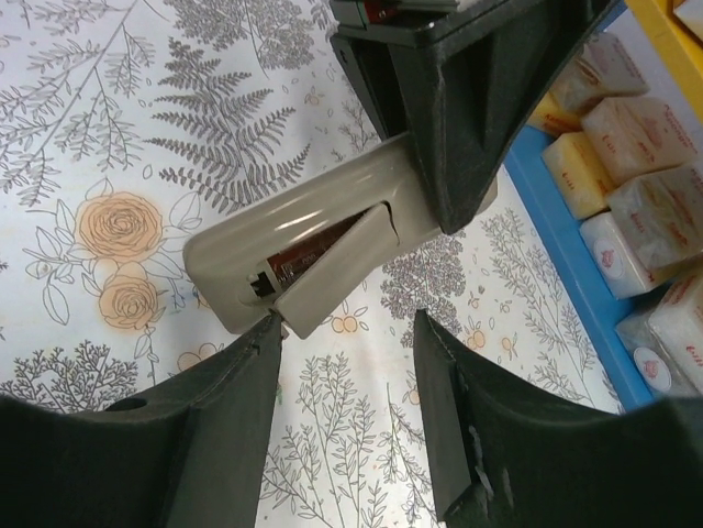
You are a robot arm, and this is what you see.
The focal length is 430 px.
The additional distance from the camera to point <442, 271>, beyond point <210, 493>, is 8.9 inches.
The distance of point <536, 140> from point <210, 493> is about 15.5 inches.
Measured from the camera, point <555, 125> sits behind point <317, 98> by 2.9 inches.
